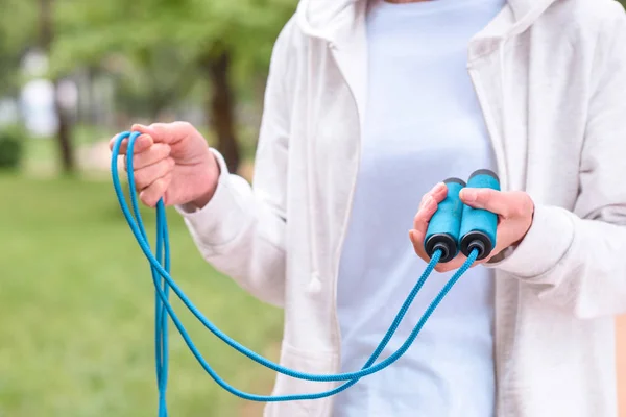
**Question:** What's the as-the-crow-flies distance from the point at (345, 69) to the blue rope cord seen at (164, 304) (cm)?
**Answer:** Estimated: 30 cm.

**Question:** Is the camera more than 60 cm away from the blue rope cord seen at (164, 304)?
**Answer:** Yes

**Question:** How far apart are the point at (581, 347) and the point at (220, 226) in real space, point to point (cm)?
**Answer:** Roughly 38 cm in a straight line.

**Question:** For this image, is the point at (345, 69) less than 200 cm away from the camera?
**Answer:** Yes

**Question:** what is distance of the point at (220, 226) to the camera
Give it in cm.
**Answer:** Somewhere near 128 cm.

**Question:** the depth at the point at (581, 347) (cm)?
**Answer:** Its depth is about 120 cm.

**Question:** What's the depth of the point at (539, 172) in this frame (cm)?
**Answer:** Looks like 118 cm.

